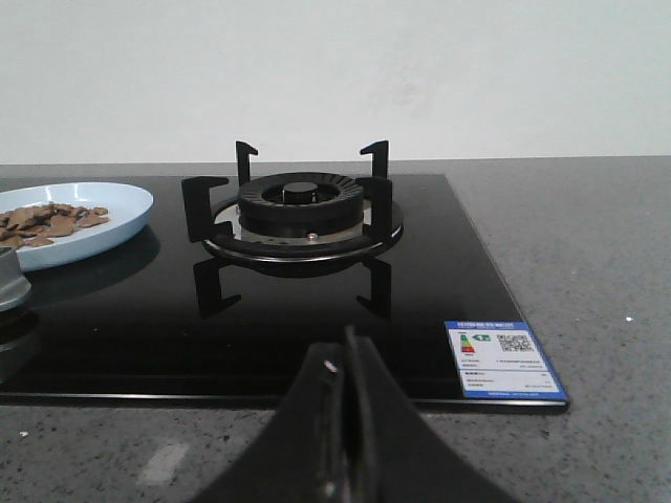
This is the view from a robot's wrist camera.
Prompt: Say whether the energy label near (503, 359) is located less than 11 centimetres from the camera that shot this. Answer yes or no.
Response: no

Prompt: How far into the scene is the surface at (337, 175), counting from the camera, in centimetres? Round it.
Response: 49 centimetres

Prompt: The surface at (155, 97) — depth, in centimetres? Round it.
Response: 69 centimetres

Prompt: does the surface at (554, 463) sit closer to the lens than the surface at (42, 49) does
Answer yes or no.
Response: yes

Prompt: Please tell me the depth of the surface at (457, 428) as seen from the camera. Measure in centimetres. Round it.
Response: 23 centimetres

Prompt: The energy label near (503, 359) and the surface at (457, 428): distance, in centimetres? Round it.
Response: 5 centimetres

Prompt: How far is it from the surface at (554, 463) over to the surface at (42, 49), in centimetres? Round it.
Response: 74 centimetres

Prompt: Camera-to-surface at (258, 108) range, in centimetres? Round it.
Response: 69 centimetres

